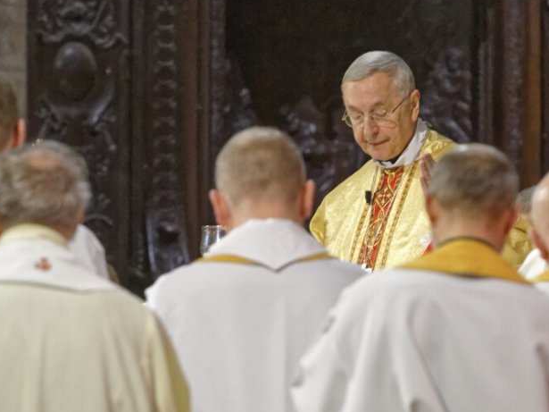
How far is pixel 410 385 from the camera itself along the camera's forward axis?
25.0ft

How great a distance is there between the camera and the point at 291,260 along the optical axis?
919 centimetres

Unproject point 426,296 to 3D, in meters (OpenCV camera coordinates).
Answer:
(0.33, 0.20, 7.78)

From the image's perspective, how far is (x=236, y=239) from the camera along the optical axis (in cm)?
913

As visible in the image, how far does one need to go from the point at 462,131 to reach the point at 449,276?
996 cm

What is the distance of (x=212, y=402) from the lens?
9.21 meters

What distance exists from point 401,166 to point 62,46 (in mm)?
3158

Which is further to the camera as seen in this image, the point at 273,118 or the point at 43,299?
the point at 273,118

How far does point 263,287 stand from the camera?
917cm

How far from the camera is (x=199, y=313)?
360 inches

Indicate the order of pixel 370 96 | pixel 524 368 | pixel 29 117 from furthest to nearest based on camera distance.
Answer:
pixel 29 117 > pixel 370 96 > pixel 524 368

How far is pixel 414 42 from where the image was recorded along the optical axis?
58.5 ft

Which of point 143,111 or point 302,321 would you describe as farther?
point 143,111

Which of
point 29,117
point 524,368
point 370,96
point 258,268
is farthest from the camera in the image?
point 29,117

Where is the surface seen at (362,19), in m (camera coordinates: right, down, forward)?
(0.44, -0.94, 17.74)

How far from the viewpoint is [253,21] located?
57.3 feet

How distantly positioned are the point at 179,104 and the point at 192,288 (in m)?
7.32

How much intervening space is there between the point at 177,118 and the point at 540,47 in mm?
2175

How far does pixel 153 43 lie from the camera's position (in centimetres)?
1636

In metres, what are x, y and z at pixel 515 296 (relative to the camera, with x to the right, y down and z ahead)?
(0.54, 0.20, 7.91)

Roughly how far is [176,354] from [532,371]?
0.92 meters

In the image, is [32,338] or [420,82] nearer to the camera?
[32,338]

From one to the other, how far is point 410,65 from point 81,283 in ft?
32.2
